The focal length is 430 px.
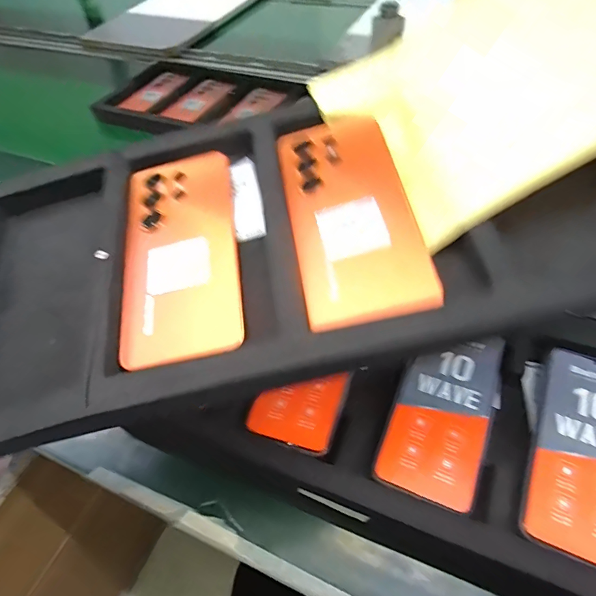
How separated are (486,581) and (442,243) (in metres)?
0.245

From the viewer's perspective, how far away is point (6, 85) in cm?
127.6

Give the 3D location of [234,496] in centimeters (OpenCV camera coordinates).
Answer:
(-5.7, 17.8, 38.5)

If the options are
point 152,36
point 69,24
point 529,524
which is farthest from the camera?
point 69,24

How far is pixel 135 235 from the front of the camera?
12.05 inches

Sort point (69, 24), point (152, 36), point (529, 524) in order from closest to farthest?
point (529, 524) < point (152, 36) < point (69, 24)

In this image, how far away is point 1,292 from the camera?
0.323 m

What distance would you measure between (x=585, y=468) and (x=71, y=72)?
4.962ft

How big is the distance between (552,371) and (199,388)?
0.318m

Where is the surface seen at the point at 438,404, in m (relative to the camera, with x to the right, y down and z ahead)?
(0.122, 0.093, 0.374)

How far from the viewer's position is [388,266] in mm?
254

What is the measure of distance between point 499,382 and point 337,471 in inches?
6.60

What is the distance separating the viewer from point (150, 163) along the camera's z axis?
1.122 ft

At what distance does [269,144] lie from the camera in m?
0.323

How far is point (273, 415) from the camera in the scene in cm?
38.1

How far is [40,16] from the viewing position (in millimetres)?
1531

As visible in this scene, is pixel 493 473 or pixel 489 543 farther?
pixel 493 473

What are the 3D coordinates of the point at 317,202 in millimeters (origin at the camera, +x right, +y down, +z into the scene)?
(13, -65, 292)

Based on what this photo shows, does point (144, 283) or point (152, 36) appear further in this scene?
point (152, 36)

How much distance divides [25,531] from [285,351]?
70.4 centimetres

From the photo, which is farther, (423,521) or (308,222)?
(423,521)

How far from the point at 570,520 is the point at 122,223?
0.392 meters

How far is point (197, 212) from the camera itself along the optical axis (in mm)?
314
